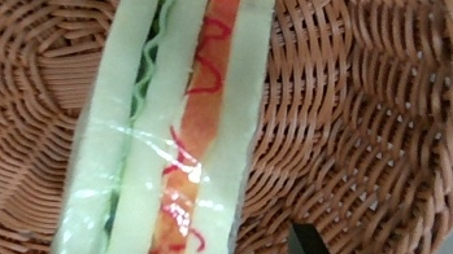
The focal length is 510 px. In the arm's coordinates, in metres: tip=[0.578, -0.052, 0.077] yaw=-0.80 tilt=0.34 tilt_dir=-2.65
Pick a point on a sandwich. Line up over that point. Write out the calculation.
Sandwich: at (166, 179)
Where the gripper would land: (144, 229)
Gap right in the picture ≈ 0.009 m
Gap up in the picture ≈ 0.025 m
Picture right, in the arm's axes = (cos(yaw), sin(yaw)) = (cos(-0.80), sin(-0.80)) = (0.697, -0.717)
Picture up, in the arm's axes = (-sin(yaw), cos(yaw)) = (0.717, 0.697)
Move = gap right × picture right + gap up × picture up = 0.009 × (0.697, -0.717) + 0.025 × (0.717, 0.697) = (0.024, 0.011) m
Target = tip + move = (0.578, -0.052) + (0.024, 0.011) = (0.602, -0.041) m
Length of the move = √(0.024² + 0.011²) = 0.026 m
Lined up before moving (within 0.02 m)? 0.026 ≥ 0.02, so no
